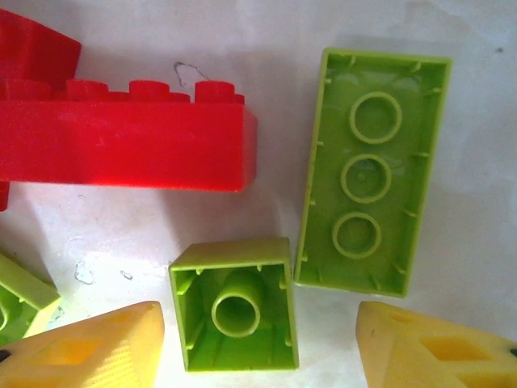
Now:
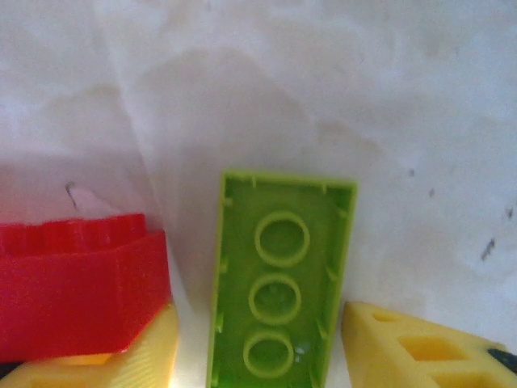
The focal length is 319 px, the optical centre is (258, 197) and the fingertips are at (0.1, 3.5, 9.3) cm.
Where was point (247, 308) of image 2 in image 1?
[338, 187]
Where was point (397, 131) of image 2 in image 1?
[486, 5]
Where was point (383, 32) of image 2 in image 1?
out of view
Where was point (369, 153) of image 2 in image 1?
[456, 31]
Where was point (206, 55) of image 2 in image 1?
out of view
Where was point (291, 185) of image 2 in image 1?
[386, 63]
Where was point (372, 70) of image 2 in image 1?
out of view
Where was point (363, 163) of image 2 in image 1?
[450, 41]
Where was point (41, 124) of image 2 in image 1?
[160, 7]
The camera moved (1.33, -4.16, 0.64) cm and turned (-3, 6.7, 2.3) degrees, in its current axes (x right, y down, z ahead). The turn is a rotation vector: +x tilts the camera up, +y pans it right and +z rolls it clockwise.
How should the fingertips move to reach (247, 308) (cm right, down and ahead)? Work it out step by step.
Same point in image 1: (338, 187)
Lens distortion: small
Corrected for the turn = (338, 187) rotated by (3, -6.7, -2.3) degrees = (299, 168)
Shift in y = 168 - 308 = -140 px
Pixels from centre = 168 - 197 = -29 px
Depth = (focal length × move down - pixels from centre × move ahead) / shift = (319 × (-4.16) - (-29) × 0.64) / (-140) = (-1327.04 - (-18.56)) / (-140) = -1308.48 / (-140) = 9.3 cm
Right of the camera = (x - centre x) × depth / focal length = (247 - 258) × 9.3 / 319 = -0.3 cm
Down from the camera = (y - centre y) × depth / focal length = (308 - 197) × 9.3 / 319 = 3.2 cm
Offset = (right, down, depth) - fingertips = (-0.3, 3.2, 9.3) - (0.1, 3.5, 9.3) = (-0.4, -0.3, 0.0) cm
Between the fingers? yes
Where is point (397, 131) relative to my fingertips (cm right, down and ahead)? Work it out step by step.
Same point in image 1: (486, 5)
Lens distortion: small
Corrected for the turn = (486, 5) rotated by (3, -6.7, -2.3) degrees = (432, -12)
Shift in y = -12 - 131 = -143 px
Pixels from centre = -12 - 197 = -209 px
Depth = (focal length × move down - pixels from centre × move ahead) / shift = (319 × (-4.16) - (-209) × 0.64) / (-143) = (-1327.04 - (-133.76)) / (-143) = -1193.28 / (-143) = 8.3 cm
Right of the camera = (x - centre x) × depth / focal length = (397 - 258) × 8.3 / 319 = 3.6 cm
Down from the camera = (y - centre y) × depth / focal length = (131 - 197) × 8.3 / 319 = -1.7 cm
Offset = (right, down, depth) - fingertips = (3.6, -1.7, 8.3) - (0.1, 3.5, 9.3) = (3.5, -5.2, -1.0) cm
Between the fingers? no
